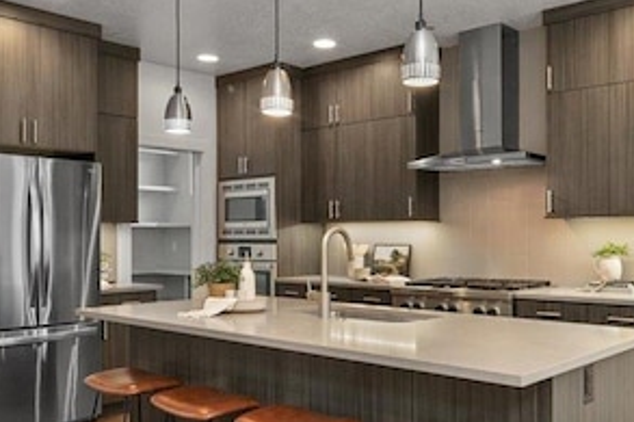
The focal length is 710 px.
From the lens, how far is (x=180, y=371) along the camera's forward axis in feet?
11.1

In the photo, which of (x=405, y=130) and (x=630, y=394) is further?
(x=405, y=130)

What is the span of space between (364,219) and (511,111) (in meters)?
1.43

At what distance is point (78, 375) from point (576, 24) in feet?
12.8

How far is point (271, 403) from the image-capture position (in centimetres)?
293

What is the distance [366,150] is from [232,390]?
2.96 metres

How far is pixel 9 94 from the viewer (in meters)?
4.50

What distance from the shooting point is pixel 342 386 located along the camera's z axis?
2.65 m

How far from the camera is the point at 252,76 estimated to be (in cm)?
625

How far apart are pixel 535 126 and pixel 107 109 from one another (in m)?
3.17

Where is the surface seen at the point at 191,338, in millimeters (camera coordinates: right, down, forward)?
(-596, 610, 3363)

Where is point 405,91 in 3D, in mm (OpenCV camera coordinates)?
(681, -906, 5418)

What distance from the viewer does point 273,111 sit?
3.14 m

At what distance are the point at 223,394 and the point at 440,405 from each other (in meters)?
0.96

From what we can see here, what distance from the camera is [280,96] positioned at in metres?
3.12

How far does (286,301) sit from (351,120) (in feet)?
7.99

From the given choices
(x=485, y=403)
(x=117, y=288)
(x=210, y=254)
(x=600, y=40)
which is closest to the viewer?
(x=485, y=403)

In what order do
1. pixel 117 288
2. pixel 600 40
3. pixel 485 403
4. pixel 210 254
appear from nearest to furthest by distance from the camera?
pixel 485 403
pixel 600 40
pixel 117 288
pixel 210 254

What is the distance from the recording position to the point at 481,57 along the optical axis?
494cm

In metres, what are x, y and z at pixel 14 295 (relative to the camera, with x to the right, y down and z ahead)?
(-1.86, 0.52, 4.35)

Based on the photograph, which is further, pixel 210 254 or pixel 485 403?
pixel 210 254

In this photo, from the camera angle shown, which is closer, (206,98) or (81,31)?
(81,31)

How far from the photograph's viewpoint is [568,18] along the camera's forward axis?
4.47 metres
